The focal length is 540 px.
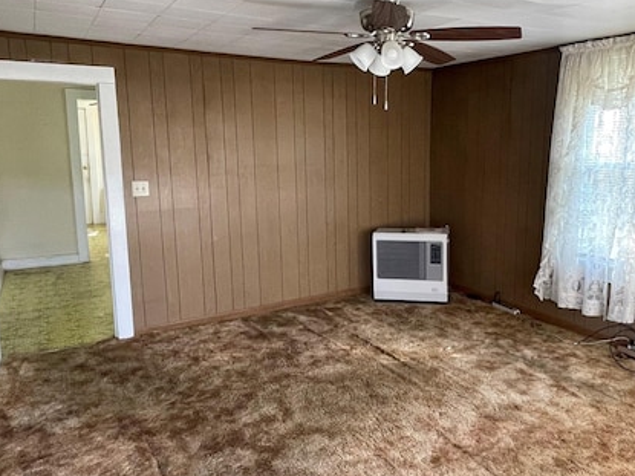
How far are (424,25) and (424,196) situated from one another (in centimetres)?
254

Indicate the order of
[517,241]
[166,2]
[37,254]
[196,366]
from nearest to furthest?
[166,2]
[196,366]
[517,241]
[37,254]

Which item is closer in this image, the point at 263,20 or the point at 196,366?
the point at 263,20

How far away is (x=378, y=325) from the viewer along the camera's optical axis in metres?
4.47

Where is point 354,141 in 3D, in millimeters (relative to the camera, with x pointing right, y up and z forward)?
(357, 913, 5104)

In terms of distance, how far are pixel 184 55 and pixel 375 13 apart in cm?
219

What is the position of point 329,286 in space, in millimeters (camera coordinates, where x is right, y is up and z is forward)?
(131, -465, 5229)

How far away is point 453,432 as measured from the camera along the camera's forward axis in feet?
9.07

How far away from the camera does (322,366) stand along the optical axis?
146 inches

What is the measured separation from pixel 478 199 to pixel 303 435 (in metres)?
2.92

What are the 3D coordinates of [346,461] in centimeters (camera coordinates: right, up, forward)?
(14, -105, 259)

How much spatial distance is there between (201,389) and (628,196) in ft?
9.88

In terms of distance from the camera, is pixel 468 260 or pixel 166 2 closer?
pixel 166 2

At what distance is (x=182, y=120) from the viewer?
4381 millimetres

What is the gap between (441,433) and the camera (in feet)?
9.06

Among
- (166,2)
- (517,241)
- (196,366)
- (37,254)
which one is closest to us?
(166,2)

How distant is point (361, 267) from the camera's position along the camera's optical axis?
5.35 meters

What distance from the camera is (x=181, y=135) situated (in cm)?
440

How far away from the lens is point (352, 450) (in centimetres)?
268

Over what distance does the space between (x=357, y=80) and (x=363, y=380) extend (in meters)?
2.85

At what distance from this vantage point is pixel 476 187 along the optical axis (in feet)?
16.1

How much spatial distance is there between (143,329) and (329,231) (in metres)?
1.80
